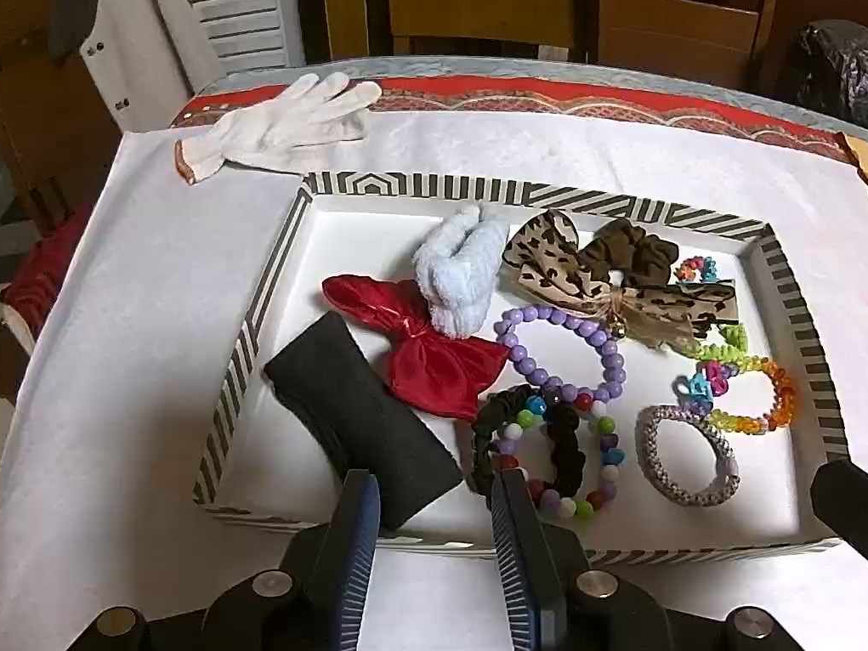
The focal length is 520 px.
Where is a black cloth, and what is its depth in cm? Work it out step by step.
Pixel: (320, 376)
Edges: (324, 451), (393, 398)
Span in pixels = √((393 - 324)² + (451 - 398)²) = 87 px
Real span ≈ 4.1 cm
Distance = focal length · real span / span in pixels = 520 · 4.1 / 87 = 24.5 cm
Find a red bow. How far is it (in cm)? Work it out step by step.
Pixel: (439, 373)
Edges: (325, 280), (479, 392)
Span in pixels = √((479 - 325)² + (392 - 280)²) = 190 px
Real span ≈ 10.2 cm
Distance = focal length · real span / span in pixels = 520 · 10.2 / 190 = 27.9 cm
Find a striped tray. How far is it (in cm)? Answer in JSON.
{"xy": [264, 472], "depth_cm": 24.8}
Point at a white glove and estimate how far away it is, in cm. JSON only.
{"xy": [259, 135], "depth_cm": 40.3}
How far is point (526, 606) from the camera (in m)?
0.08
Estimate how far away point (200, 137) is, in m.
0.41
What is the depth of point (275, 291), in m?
0.29
